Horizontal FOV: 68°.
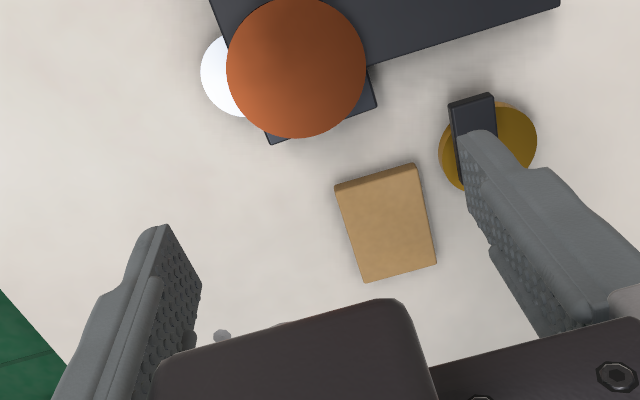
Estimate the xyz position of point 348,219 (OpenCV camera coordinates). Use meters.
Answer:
(0.021, 0.014, 0.346)

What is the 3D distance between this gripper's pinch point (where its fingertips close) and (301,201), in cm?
19.2

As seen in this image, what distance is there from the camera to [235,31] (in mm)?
250

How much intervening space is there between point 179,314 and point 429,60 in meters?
0.230

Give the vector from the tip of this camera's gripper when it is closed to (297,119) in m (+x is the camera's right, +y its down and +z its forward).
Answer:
(-0.013, -0.051, 0.114)

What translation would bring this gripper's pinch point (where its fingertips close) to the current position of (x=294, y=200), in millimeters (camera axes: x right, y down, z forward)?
(-19, -5, 190)

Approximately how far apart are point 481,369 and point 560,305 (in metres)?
0.041

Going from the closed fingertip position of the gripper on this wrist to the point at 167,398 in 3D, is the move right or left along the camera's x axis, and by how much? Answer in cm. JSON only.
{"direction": "left", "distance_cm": 1.7}

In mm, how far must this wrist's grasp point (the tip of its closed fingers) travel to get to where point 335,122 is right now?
128

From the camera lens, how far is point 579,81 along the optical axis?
1.043 ft

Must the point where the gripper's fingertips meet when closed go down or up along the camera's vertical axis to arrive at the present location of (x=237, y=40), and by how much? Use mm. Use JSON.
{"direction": "up", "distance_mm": 88}

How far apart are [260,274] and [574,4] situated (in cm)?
28.5

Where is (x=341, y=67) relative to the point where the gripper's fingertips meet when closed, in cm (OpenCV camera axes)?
(1.2, -7.7, 10.3)

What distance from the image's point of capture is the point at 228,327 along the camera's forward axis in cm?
40.9

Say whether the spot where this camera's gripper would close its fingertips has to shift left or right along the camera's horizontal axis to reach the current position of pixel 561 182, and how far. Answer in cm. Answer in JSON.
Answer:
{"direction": "right", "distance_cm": 5.7}

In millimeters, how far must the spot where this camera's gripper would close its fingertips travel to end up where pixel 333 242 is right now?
215

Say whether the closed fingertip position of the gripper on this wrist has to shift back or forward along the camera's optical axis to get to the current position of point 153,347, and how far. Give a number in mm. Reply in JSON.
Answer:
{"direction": "back", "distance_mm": 35}

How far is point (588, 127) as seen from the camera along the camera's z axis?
336mm

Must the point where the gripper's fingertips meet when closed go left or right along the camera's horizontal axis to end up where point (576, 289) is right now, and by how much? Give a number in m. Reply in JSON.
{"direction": "right", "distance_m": 0.047}

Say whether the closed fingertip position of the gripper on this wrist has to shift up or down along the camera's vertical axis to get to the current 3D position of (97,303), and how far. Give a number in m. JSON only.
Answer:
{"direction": "down", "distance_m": 0.023}
